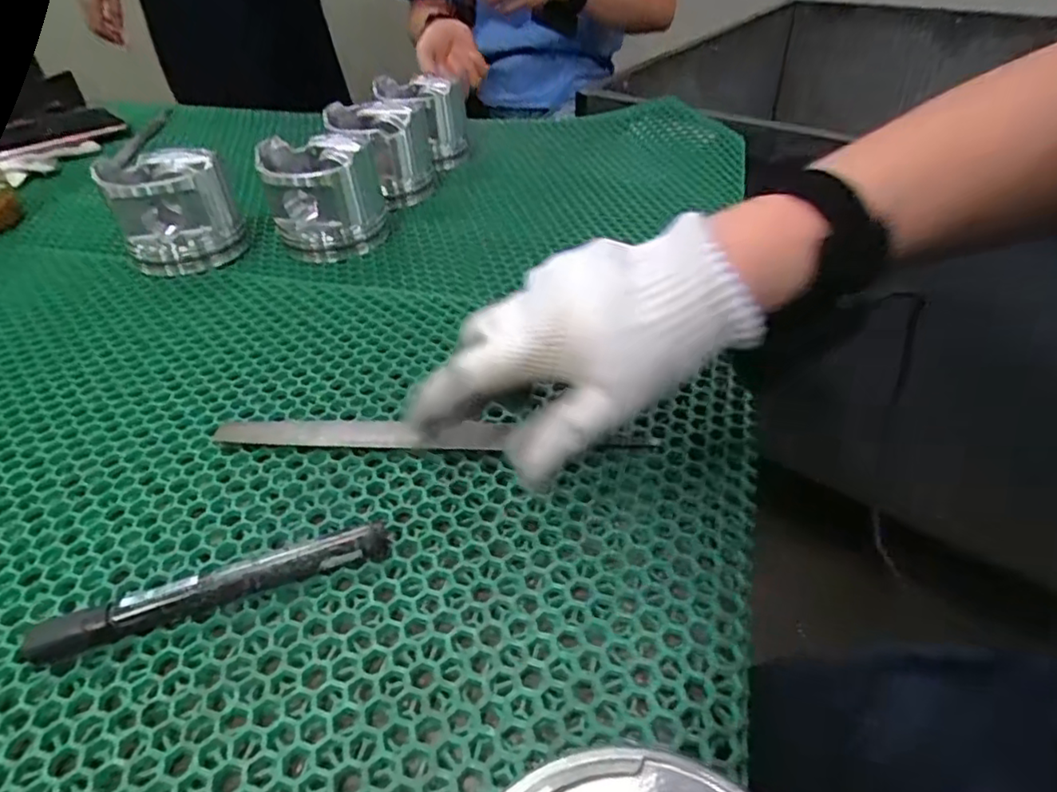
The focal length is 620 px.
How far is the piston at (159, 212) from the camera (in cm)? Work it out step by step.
Edge pixels: (149, 151), (199, 272)
Physical size across the view ≈ 11.0 cm
Apparent size = √((199 - 149)² + (272 - 151)²) = 131 px
Depth = focal length · physical size / apparent size = 620 · 11.0 / 131 = 52.1 cm
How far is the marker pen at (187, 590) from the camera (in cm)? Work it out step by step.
Edge pixels: (20, 651), (389, 535)
Physical size across the view ≈ 16.8 cm
Apparent size = √((389 - 20)² + (651 - 535)²) = 387 px
Depth = focal length · physical size / apparent size = 620 · 16.8 / 387 = 26.9 cm
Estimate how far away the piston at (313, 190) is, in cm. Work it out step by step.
Edge pixels: (265, 198), (384, 198)
Physical size across the view ≈ 10.3 cm
Apparent size = 384 - 265 = 119 px
Depth = focal length · physical size / apparent size = 620 · 10.3 / 119 = 53.7 cm
